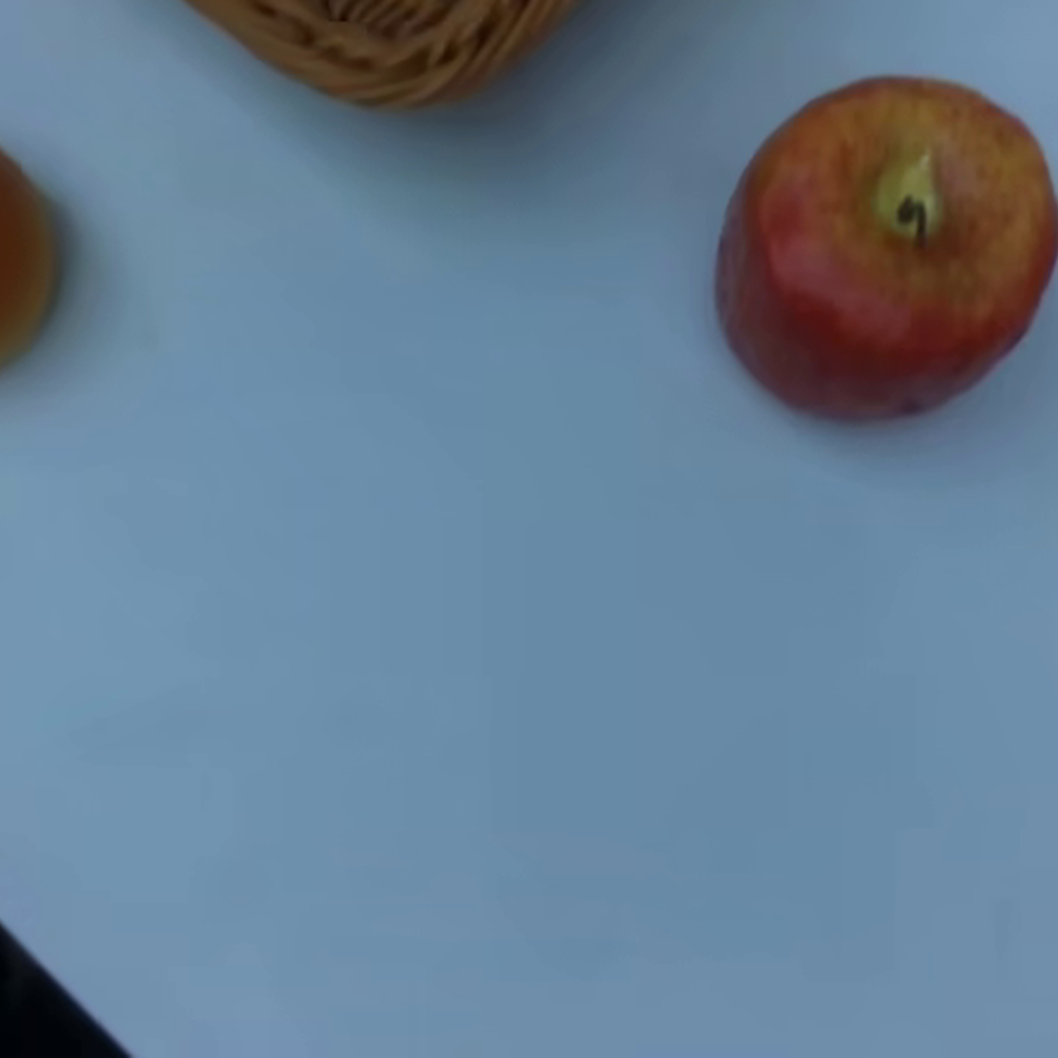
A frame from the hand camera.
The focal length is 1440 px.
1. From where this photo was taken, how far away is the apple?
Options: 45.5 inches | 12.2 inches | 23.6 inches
12.2 inches
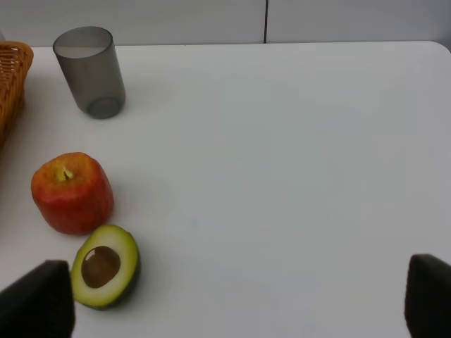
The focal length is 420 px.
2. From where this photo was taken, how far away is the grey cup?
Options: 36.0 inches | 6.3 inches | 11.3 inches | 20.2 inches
20.2 inches
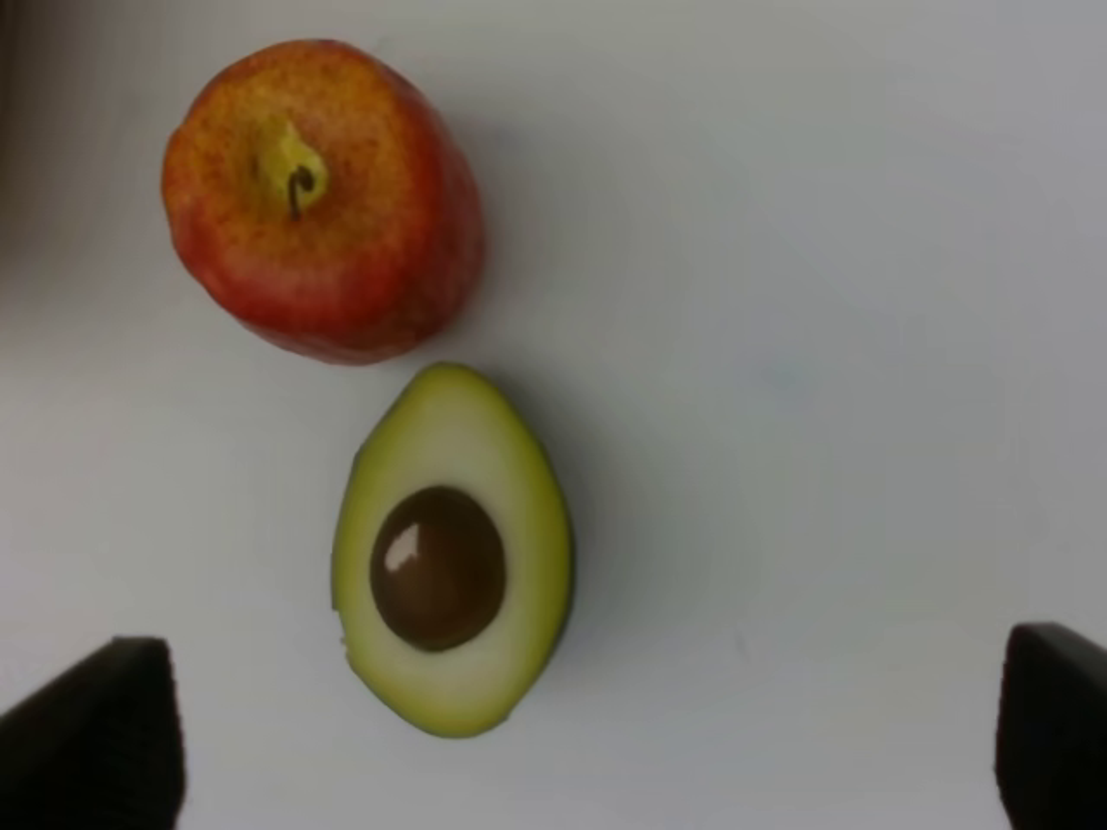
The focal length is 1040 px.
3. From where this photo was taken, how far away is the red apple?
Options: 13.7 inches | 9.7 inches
9.7 inches
